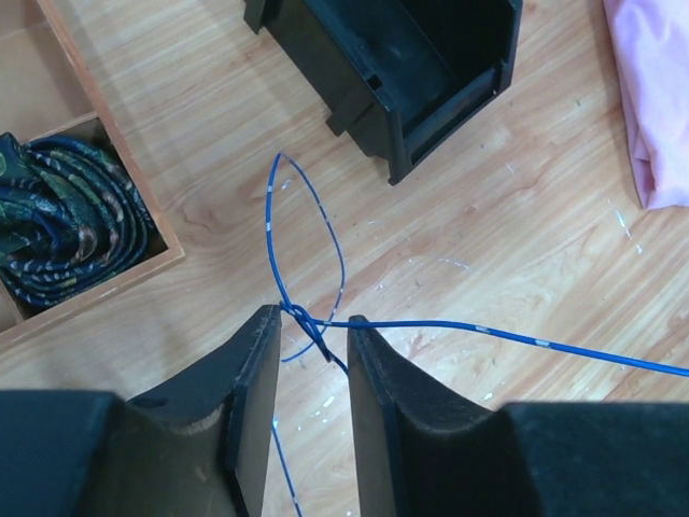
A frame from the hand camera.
i need the depth for pixel (75, 304)
[mm] -> It's about 232mm away.
Which is nearer to us in this shot, pixel (510, 167) or pixel (614, 422)? -> Pixel (614, 422) is in front.
What distance separates pixel (547, 353) from the camera, in mm? -> 377mm, roughly.
From the camera's point of view, is pixel (125, 249) or pixel (561, 157) farther away? -> Pixel (561, 157) sits farther back.
